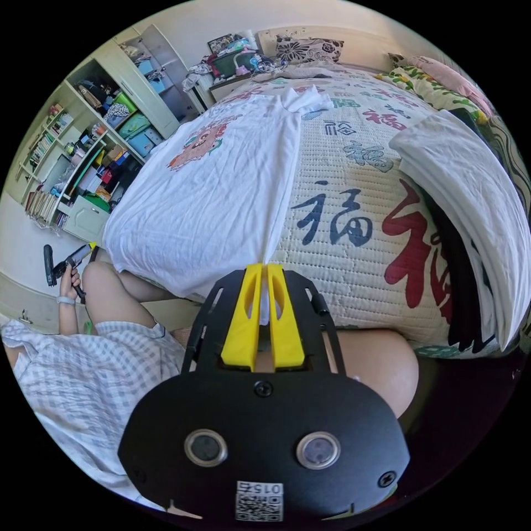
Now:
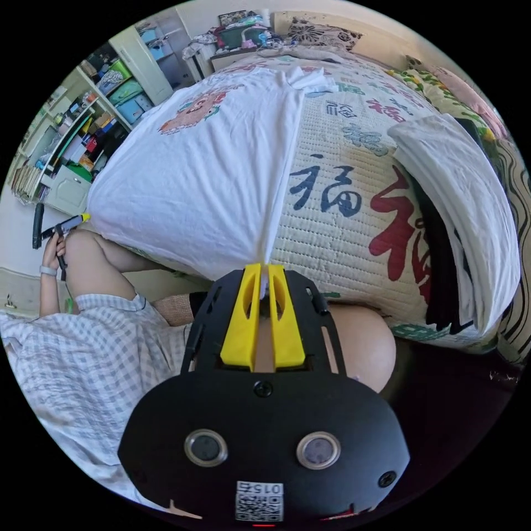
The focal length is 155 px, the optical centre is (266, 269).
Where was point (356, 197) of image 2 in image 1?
[366, 223]
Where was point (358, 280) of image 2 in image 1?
[375, 312]
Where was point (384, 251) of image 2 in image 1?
[401, 278]
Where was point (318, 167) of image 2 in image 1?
[324, 195]
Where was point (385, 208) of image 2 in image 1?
[398, 230]
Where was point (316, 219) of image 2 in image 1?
[326, 253]
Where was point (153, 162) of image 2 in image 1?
[164, 199]
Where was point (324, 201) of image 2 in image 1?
[333, 232]
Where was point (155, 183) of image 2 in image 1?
[167, 221]
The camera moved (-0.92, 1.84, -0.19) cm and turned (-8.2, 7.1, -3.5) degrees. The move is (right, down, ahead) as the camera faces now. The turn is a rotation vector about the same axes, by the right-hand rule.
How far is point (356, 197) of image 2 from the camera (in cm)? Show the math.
Match in image 1: (366, 223)
Lens distortion: too large to triangulate
Depth by eye ≈ 16.0 cm
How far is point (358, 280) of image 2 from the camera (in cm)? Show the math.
Match in image 1: (375, 312)
Lens distortion: too large to triangulate
Depth by eye ≈ 16.2 cm
